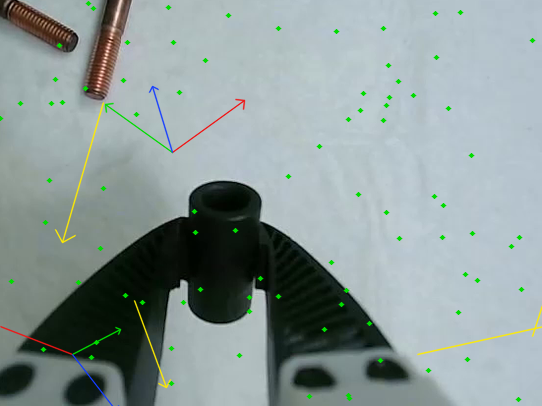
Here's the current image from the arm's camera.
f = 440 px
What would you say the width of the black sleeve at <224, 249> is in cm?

2.0

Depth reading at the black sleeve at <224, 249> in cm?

12.0

